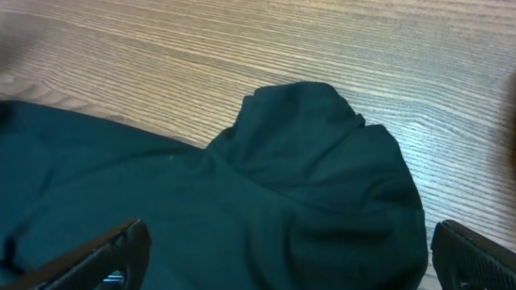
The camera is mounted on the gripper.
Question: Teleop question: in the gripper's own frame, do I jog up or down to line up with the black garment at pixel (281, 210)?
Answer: It's down in the gripper's frame.

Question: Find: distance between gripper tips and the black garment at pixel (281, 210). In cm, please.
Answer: It measures 19.0 cm.

